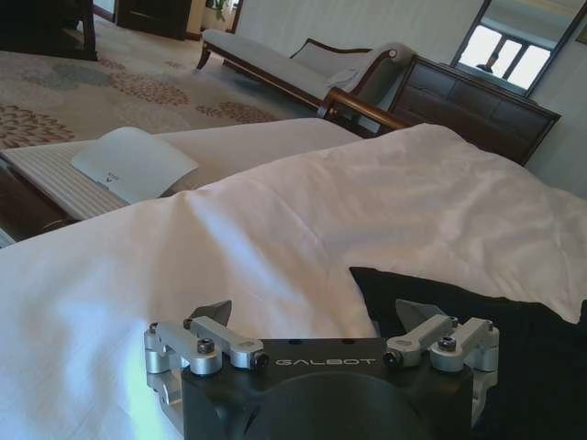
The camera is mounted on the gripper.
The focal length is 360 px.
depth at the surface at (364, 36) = 336 centimetres
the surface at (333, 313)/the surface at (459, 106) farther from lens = The surface at (459, 106)
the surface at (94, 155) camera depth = 66 centimetres
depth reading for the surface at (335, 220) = 44 centimetres
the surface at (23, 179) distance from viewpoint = 38 centimetres
